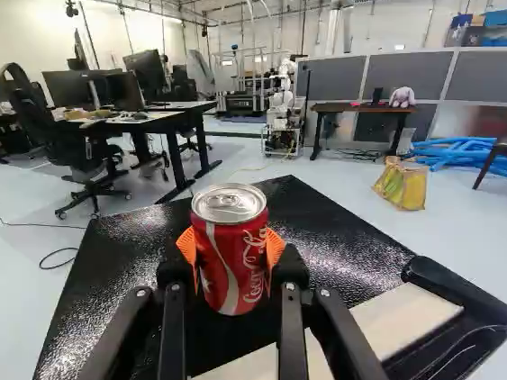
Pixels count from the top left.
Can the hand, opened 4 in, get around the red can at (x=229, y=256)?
yep
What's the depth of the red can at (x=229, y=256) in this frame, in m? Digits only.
0.159
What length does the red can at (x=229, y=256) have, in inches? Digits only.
4.6
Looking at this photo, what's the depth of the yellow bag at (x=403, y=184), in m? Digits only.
1.751
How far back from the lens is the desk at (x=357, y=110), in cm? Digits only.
244.1
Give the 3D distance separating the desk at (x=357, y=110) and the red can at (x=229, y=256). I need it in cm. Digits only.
290.8
